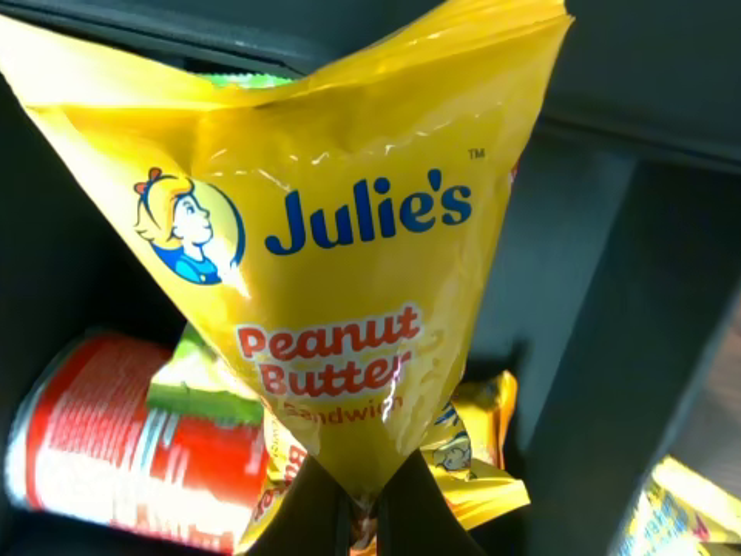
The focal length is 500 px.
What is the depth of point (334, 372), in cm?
7.1
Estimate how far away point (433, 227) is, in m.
0.070
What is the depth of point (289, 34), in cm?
11.1
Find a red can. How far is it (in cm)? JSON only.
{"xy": [124, 465], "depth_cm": 16.9}
